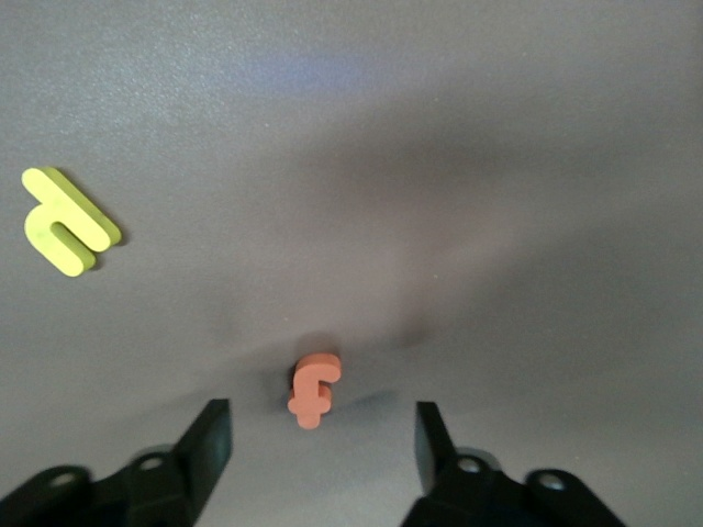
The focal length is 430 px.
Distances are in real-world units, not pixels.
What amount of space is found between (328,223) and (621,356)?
126 mm

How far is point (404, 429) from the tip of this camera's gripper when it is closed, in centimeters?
3.7

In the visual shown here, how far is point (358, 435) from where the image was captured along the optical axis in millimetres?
180

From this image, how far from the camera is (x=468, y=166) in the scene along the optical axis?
14.3cm

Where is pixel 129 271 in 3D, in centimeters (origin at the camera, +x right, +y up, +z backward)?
(-8.3, -0.2, -15.6)

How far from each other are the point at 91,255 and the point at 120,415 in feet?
0.235

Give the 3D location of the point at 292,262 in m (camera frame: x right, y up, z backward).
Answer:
(-0.022, 0.001, -0.155)

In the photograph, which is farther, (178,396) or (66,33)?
(178,396)

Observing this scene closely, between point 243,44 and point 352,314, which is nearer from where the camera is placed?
point 243,44

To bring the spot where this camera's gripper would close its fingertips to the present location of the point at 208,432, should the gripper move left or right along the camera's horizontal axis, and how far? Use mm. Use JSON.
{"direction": "left", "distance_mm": 34}

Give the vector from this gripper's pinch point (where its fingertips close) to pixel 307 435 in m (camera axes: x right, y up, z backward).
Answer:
(-0.009, -0.012, -0.016)

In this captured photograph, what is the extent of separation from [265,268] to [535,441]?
0.443 ft

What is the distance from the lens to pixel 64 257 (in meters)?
0.146

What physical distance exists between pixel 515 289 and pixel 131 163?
0.143 meters

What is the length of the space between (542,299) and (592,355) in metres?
0.034

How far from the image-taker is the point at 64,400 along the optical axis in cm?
17.5

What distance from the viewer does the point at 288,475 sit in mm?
187

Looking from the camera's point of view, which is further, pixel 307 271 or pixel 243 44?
pixel 307 271

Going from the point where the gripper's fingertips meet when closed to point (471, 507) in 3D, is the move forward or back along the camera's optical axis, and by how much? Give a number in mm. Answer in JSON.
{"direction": "back", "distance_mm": 71}

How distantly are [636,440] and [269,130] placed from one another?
0.195 meters

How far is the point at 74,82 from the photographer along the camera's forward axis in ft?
0.445

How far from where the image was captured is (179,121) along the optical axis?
0.139 metres

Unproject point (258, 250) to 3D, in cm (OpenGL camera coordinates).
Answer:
(-3.4, 0.5, -15.3)

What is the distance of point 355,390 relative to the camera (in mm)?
172

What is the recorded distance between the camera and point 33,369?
170 mm
